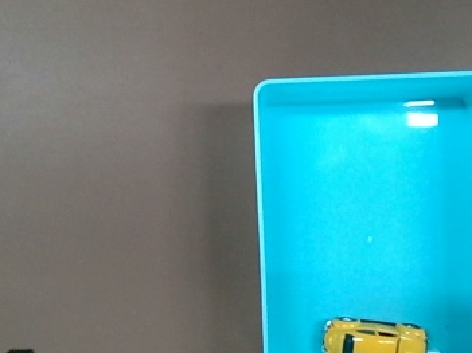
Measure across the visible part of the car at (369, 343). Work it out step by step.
Physical span ≈ 10.6 cm
Endpoints: (323, 338), (427, 350)
Span in pixels = √((427 - 323)² + (350 - 338)²) = 105 px
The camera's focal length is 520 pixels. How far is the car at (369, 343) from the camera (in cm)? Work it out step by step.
Distance = focal length × physical span / span in pixels = 520 × 10.6 / 105 = 52.5 cm
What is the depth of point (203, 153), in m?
0.555
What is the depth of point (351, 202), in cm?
55.3
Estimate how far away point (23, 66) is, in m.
0.556
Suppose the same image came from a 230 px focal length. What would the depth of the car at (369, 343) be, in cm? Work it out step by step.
Distance = focal length × physical span / span in pixels = 230 × 10.6 / 105 = 23.2 cm
